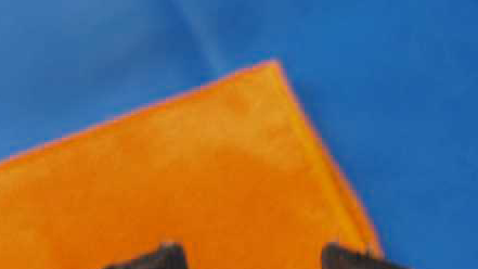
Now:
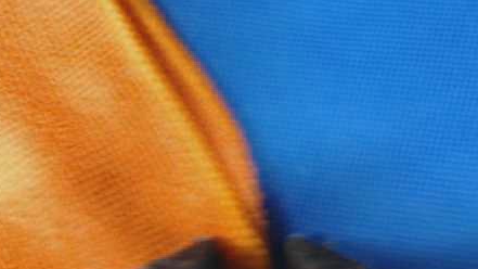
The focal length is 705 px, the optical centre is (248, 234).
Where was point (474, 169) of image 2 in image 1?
out of view
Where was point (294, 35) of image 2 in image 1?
[412, 202]
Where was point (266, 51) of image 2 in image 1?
[398, 207]
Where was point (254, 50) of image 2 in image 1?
[392, 206]
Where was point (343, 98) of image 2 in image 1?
[435, 236]
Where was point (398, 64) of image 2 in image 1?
[464, 225]
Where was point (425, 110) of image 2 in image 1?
[476, 248]
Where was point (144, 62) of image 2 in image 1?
[339, 202]
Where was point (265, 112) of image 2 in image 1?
[395, 236]
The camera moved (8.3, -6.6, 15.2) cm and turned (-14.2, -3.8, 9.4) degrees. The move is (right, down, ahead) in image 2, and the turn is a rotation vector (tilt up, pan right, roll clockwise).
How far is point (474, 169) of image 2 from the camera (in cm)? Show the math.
In image 1: out of view, so can't triangulate
Depth ≈ 16.7 cm
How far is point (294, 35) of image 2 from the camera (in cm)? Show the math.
In image 1: (412, 202)
Lens distortion: small
Without the rotation = (412, 202) rotated by (14.2, 3.8, -9.4) degrees = (449, -13)
Parallax in x = 449 - 294 = 155 px
Pixels from centre = 449 - 248 = 201 px
Depth = (focal length * move right - pixels from centre * move ahead) / parallax = (705 * 8.3 - 201 * 15.2) / 155 = (5851.5 - 3055.2) / 155 = 2796.3 / 155 = 18.0 cm
